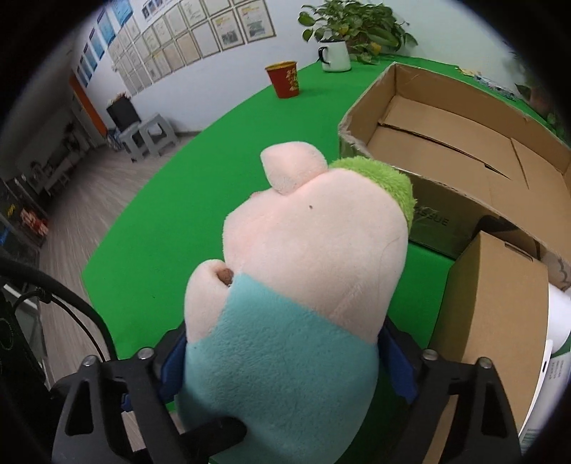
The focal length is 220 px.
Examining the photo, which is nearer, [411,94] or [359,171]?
[359,171]

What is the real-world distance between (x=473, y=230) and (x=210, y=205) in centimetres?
29.3

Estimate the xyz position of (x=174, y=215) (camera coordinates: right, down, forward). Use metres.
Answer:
(-0.166, -0.047, 0.291)

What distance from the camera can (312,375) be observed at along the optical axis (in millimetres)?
67

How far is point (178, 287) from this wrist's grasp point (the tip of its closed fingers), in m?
0.155

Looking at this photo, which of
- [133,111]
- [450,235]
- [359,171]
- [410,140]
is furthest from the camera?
[133,111]

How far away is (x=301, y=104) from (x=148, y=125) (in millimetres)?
2451

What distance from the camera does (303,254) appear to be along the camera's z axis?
0.248 feet

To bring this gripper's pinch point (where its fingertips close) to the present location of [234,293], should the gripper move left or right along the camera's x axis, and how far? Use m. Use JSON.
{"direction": "left", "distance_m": 0.020}

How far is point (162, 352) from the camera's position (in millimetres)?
70

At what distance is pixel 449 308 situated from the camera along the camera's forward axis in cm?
12.7

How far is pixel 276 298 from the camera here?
72 millimetres

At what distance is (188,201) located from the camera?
0.984 feet

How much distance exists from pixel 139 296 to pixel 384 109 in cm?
45.5

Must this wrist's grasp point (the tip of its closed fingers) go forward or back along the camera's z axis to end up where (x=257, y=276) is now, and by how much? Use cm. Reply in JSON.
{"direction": "back", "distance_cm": 5.3}

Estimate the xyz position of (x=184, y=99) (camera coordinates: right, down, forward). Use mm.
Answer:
(-1034, -1487, 1669)

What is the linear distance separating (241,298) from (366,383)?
0.062 m

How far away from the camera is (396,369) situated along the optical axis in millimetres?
74

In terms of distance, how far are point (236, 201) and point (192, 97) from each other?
2.102m

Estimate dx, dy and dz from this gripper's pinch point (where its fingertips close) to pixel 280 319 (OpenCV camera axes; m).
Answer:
(-0.003, -0.013, -0.059)

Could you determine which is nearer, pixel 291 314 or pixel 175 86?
pixel 291 314

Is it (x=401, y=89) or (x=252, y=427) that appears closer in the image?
(x=252, y=427)

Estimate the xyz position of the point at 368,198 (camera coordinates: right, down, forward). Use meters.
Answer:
(0.033, -0.020, 0.084)

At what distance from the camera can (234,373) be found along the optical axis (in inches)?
2.58

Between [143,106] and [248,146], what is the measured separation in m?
3.002

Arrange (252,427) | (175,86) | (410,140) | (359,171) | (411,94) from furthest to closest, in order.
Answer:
(175,86)
(411,94)
(410,140)
(359,171)
(252,427)

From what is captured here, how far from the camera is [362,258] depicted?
7.6 centimetres
